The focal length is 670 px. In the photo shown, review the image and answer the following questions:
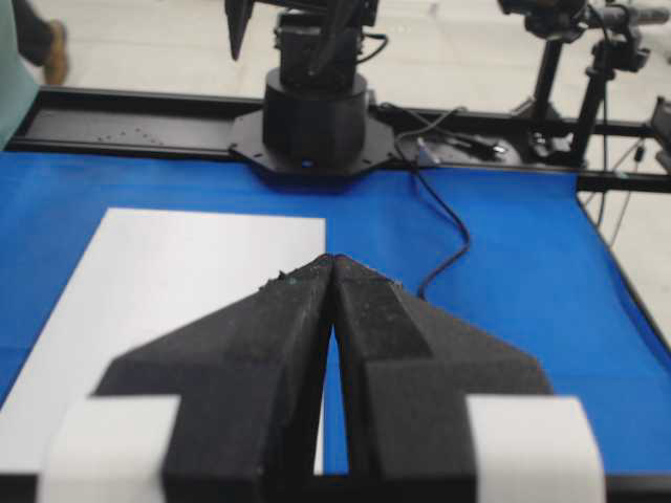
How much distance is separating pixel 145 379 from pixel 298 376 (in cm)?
2.1

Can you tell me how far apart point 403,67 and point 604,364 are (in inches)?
110.71

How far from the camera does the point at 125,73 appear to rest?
113.95 inches

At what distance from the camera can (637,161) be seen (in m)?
0.92

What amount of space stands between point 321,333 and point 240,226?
585mm

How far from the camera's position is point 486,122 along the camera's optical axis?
93.1 cm

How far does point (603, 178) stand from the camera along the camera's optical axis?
833mm

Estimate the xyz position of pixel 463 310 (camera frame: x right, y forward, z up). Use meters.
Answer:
(0.126, 0.598, -0.057)

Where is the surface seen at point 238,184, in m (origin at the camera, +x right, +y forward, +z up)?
(-0.096, 0.757, 0.071)

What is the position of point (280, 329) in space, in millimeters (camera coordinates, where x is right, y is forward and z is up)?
(-5, 76, -9)

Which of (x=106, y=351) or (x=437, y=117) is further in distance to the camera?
(x=437, y=117)

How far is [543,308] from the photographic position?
610 millimetres

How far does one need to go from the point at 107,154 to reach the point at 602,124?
26.32 inches

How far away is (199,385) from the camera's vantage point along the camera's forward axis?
6.0 centimetres

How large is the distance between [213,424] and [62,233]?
2.145ft

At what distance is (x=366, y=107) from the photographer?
0.81 metres

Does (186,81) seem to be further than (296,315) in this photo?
Yes

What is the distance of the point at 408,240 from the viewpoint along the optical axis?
0.69 m

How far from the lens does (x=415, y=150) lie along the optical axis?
846 millimetres

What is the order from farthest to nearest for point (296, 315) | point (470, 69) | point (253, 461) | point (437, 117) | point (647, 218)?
1. point (470, 69)
2. point (647, 218)
3. point (437, 117)
4. point (296, 315)
5. point (253, 461)

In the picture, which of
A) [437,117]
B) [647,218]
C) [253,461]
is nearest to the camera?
[253,461]

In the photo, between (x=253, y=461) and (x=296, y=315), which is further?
(x=296, y=315)

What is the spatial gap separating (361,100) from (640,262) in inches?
60.43
